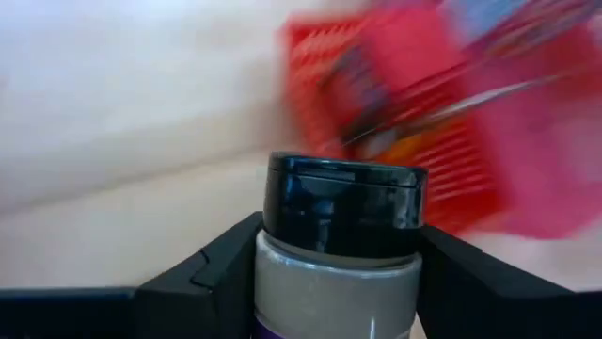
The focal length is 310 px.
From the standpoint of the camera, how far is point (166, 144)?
0.613 ft

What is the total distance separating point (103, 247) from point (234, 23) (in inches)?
6.65

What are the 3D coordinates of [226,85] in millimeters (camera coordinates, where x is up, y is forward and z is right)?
(59, 207, -53)

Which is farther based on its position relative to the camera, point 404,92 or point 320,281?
point 404,92

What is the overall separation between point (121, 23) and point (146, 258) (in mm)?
148

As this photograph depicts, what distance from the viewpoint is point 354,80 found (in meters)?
0.169

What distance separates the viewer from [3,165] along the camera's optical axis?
0.159m

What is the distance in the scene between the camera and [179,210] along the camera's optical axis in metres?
0.182

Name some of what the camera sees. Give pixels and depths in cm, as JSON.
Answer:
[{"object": "black lid", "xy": [342, 209], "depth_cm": 7.2}, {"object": "small spice jar", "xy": [342, 245], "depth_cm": 7.2}]

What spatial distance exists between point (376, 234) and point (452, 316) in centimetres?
2.7

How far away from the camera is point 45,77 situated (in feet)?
0.568

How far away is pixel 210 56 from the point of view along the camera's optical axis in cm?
20.8

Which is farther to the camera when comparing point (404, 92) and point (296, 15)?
point (296, 15)

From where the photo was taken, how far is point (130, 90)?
0.187 metres

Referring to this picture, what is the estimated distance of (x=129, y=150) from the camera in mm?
180

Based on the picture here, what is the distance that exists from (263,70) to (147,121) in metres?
0.086

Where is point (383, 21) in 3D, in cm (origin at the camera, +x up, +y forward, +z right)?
(7.5, 15.1, 4.0)

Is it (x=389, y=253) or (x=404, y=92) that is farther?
(x=404, y=92)
